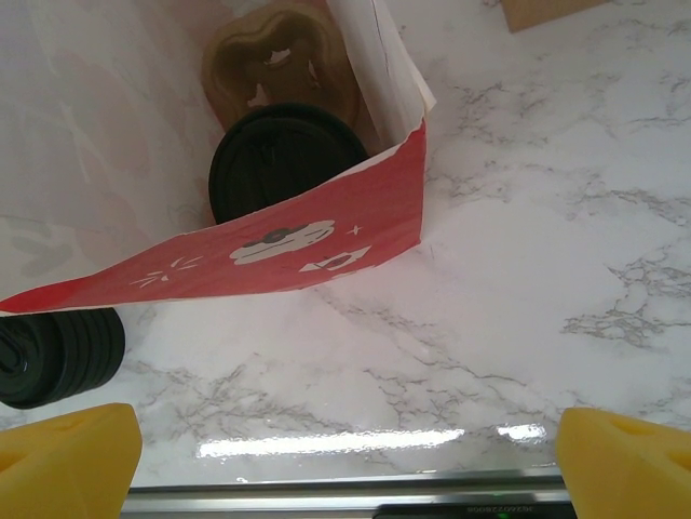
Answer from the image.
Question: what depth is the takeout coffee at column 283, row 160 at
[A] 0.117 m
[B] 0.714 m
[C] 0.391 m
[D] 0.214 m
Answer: [D]

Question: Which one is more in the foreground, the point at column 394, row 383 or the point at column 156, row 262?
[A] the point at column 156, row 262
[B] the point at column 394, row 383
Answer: [A]

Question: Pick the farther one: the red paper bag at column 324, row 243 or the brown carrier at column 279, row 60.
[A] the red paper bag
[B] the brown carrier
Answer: [B]

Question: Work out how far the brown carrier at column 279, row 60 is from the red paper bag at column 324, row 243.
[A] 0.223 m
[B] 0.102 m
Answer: [A]

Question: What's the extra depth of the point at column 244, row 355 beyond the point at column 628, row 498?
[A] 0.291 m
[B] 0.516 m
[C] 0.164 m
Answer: [A]

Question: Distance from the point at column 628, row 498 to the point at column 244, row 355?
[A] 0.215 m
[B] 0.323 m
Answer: [B]

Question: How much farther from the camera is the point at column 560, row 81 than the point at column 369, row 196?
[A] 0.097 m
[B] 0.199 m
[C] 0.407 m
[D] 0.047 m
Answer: [B]

